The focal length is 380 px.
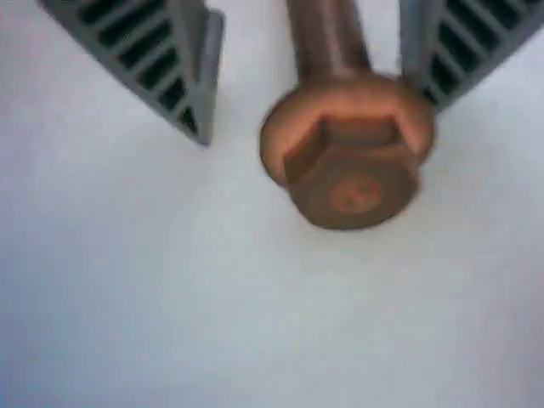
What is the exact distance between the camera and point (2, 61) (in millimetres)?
91

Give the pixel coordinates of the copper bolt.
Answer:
(348, 161)
